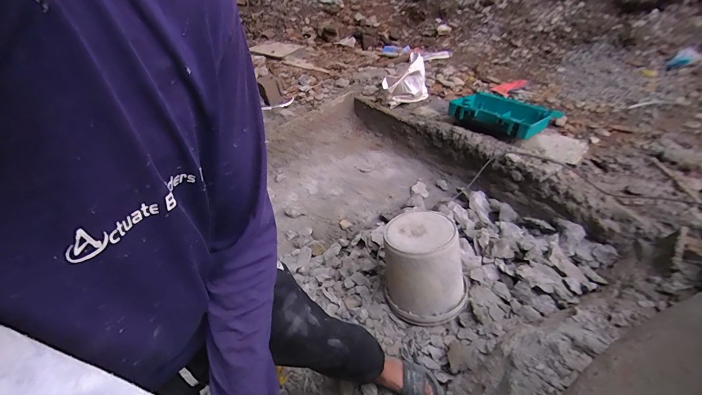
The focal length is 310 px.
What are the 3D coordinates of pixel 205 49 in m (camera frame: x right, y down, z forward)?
(-0.102, -0.103, 0.217)

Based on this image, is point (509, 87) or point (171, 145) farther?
point (509, 87)

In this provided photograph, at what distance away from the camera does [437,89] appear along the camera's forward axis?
8.465 ft

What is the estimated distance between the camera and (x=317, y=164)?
214.4cm

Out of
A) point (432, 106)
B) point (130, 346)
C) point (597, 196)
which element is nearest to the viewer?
point (130, 346)

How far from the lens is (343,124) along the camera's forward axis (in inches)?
95.65

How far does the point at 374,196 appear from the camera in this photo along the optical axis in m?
1.907

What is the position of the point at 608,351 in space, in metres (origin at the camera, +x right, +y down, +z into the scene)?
(0.353, 0.212, 0.427)

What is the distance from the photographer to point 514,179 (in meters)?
1.552

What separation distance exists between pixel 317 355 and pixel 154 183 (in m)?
0.501

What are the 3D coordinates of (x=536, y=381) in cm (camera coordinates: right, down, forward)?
(49.1, 48.7, 82.4)

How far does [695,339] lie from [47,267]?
619mm

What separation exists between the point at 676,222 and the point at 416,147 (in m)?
1.272

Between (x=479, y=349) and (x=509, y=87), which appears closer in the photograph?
(x=479, y=349)

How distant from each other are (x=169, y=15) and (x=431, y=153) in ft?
6.301

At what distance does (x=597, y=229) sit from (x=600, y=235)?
0.024 meters

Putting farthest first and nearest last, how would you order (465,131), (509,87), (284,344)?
1. (509,87)
2. (465,131)
3. (284,344)

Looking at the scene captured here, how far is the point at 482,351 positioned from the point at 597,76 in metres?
2.235

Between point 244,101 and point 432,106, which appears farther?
point 432,106

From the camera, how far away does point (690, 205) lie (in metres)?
1.237

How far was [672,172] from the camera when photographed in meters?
1.421

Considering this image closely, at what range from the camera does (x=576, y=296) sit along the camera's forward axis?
3.723 feet

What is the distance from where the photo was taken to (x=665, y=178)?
4.638 feet
